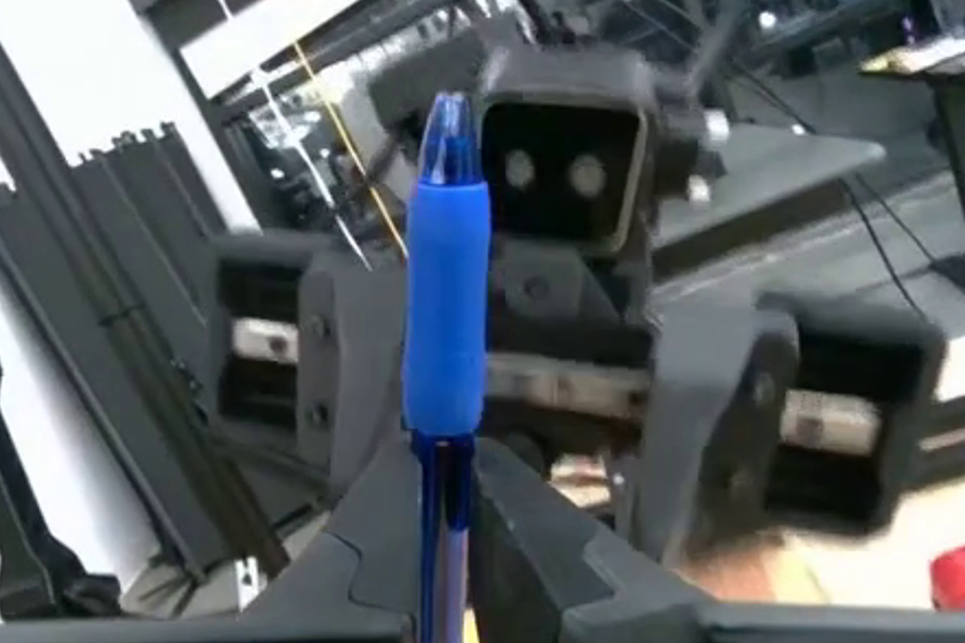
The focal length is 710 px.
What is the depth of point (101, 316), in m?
0.568
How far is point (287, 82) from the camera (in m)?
3.535
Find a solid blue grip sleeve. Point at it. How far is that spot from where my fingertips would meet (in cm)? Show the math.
Where the fingertips would meet: at (447, 469), depth ≈ 10.9 cm
Solid blue grip sleeve: at (449, 211), depth ≈ 8.7 cm
Ahead = object depth - fingertip depth = 8.7 - 10.9 = -2.2 cm
Right of the fingertips ≈ -0.2 cm
Down from the fingertips ≈ -3.5 cm
Distance = sqrt(ahead^2 + right^2 + down^2) = sqrt((-2.2)^2 + (-0.2)^2 + (-3.5)^2) = 4.1 cm
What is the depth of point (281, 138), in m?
3.632
